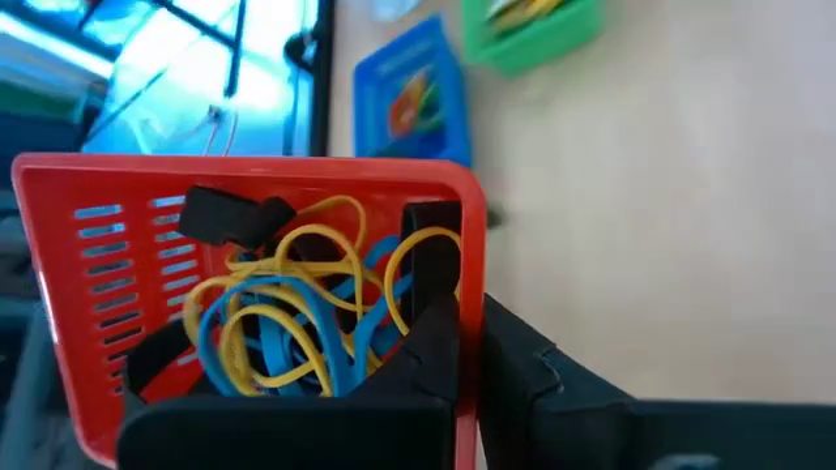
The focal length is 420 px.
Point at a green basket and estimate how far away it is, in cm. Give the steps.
Position in the image: (515, 51)
Edge pixels: (464, 37), (593, 37)
Apparent size = 593 - 464 = 129 px
Physical size ≈ 11.0 cm
Depth = focal length · physical size / apparent size = 420 · 11.0 / 129 = 35.8 cm
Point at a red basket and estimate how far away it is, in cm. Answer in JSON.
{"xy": [118, 266], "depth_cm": 16.3}
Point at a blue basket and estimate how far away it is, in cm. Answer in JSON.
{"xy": [416, 52], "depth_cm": 43.3}
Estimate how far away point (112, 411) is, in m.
0.16
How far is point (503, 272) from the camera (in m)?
0.36
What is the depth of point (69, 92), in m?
3.72
